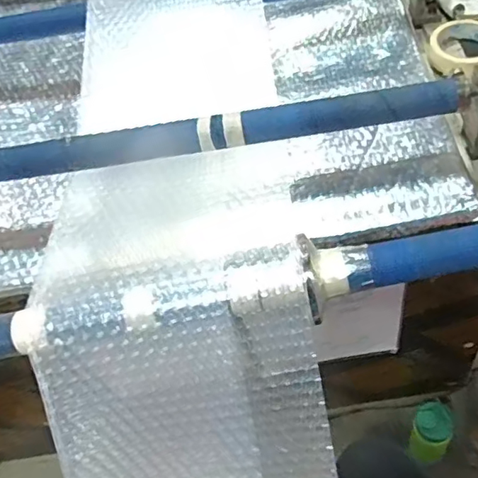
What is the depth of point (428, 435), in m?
0.981
